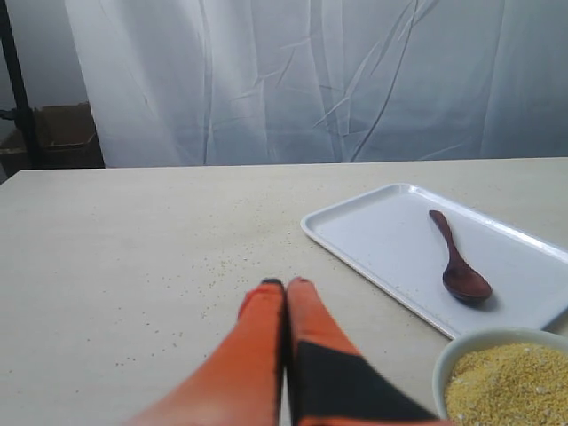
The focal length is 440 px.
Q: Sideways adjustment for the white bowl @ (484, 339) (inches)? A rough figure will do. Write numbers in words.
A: Six inches to the right.
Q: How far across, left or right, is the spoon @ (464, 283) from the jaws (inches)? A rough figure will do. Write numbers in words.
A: Seven inches to the right.
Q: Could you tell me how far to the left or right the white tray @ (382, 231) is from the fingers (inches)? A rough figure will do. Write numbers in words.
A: Five inches to the right.
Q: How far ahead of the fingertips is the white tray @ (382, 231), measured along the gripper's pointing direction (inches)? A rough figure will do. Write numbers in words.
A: Fifteen inches.
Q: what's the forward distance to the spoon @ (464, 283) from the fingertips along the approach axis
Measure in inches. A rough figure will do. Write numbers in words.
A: Ten inches.
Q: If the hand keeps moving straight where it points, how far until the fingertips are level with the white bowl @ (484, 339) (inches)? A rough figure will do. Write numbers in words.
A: Seven inches.
